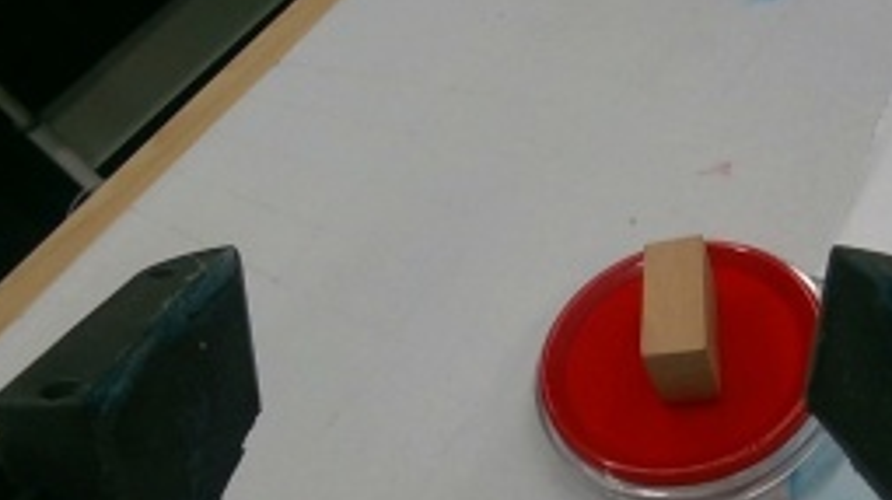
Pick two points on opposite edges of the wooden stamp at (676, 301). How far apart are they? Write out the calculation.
True span ≈ 4.0 cm
Endpoints: (673, 240), (682, 401)
Apparent span = sqrt((682 - 673)^2 + (401 - 240)^2) = 161 px
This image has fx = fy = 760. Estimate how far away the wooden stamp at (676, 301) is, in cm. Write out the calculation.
Distance from the camera = focal length * true span / apparent span = 760 * 4.0 / 161 = 18.9 cm
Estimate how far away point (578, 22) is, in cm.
33.9
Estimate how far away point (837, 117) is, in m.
0.25
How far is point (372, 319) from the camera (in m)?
0.28
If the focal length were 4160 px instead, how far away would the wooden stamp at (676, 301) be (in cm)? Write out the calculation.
Distance from the camera = focal length * true span / apparent span = 4160 * 4.0 / 161 = 103.4 cm
